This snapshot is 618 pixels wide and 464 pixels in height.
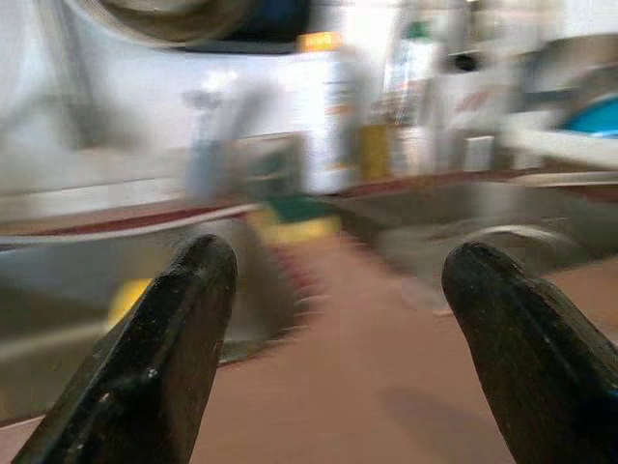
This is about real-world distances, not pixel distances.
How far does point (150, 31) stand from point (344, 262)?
367 mm

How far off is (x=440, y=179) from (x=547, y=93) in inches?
10.83

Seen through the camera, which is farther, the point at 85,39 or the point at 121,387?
the point at 85,39

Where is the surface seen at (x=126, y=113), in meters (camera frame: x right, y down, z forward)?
(-0.254, -0.156, 0.522)

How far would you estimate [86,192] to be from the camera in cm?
53.6

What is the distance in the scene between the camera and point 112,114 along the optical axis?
1.692 ft

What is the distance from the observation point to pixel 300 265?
37.4 cm

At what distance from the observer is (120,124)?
523mm

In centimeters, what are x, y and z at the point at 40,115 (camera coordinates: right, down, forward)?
(-34.5, -14.3, 48.5)

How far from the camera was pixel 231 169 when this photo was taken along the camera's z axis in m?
0.511

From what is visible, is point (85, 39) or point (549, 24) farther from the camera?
point (549, 24)

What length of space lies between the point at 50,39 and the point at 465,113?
620 millimetres

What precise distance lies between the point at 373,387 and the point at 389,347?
3.8 cm

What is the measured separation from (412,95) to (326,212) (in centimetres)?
28.8

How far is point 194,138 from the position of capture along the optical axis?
20.23 inches

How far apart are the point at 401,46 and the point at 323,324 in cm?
49.4

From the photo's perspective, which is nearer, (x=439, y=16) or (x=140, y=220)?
(x=140, y=220)

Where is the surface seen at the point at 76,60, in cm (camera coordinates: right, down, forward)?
(-29.6, -21.1, 48.1)

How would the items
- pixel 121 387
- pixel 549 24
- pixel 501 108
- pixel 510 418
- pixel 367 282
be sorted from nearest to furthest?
1. pixel 121 387
2. pixel 510 418
3. pixel 367 282
4. pixel 549 24
5. pixel 501 108

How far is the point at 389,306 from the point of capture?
0.298 meters

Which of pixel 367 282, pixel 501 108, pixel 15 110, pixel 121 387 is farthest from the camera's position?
pixel 501 108

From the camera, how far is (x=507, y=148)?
0.700 m

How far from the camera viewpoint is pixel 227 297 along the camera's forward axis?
0.311ft
